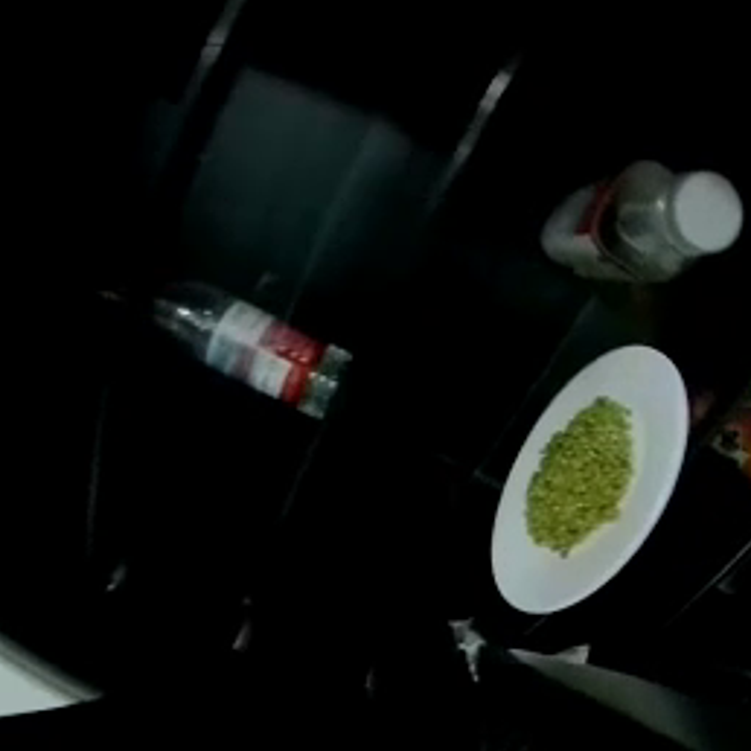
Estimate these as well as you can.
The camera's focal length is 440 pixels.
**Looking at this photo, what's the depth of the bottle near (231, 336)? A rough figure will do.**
335mm

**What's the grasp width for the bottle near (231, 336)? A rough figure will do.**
60mm

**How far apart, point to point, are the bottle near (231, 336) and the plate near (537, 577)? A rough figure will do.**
285mm

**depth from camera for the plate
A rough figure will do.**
213mm

